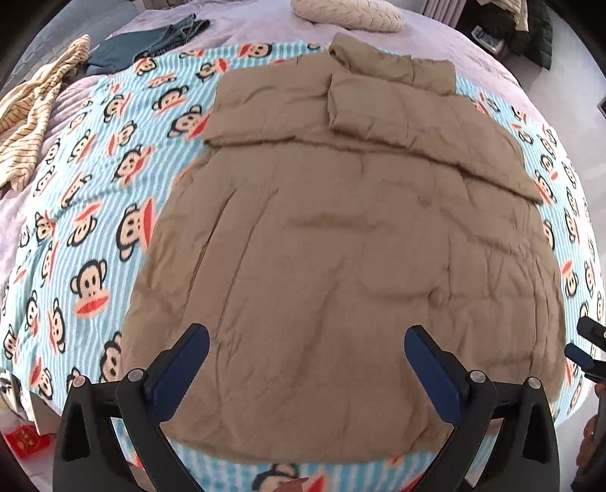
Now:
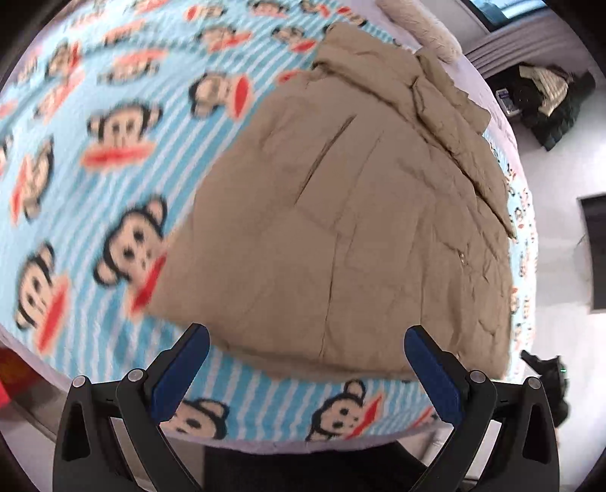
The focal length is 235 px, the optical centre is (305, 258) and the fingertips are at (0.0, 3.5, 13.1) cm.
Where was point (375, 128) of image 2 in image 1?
[263, 189]
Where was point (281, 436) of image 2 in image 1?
out of view
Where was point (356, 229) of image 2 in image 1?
[237, 333]
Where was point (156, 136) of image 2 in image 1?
[108, 283]
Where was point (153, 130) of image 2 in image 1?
[105, 278]
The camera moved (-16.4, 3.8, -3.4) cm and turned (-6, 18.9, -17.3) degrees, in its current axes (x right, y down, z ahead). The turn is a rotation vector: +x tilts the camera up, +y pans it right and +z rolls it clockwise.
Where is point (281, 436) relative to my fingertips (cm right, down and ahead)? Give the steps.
In image 1: out of view, so can't triangulate
Estimated depth ≈ 14.8 cm
Right of the camera ≈ -1.9 cm
Down from the camera ≈ 14.3 cm
From the fingertips = (right, down, depth) − fingertips = (-1.9, 14.3, 14.8) − (0.0, 3.5, 13.1) = (-1.9, 10.8, 1.7) cm
If I closed now, would that point be between the fingertips? no
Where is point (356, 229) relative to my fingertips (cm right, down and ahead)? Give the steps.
In image 1: (237, 333)
Lens distortion: small
Corrected for the turn = (237, 333) rotated by (6, -18.9, 17.3) degrees = (124, 278)
Shift in x = 124 − 356 = -232 px
Pixels from centre = 124 − 305 = -181 px
Depth = (focal length × move right − pixels from centre × move ahead) ÷ shift = (235 × (-16.4) − (-181) × (-3.4)) ÷ (-232) = (-3854 − 615.4) ÷ (-232) = -4469.4 ÷ (-232) = 19.3 cm
Right of the camera = (x − centre x) × depth ÷ focal length = (356 − 305) × 19.3 ÷ 235 = 4.2 cm
Down from the camera = (y − centre y) × depth ÷ focal length = (229 − 258) × 19.3 ÷ 235 = -2.4 cm
From the fingertips = (right, down, depth) − fingertips = (4.2, -2.4, 19.3) − (0.0, 3.5, 13.1) = (4.2, -5.9, 6.2) cm
If I closed now, would that point be between the fingertips? no
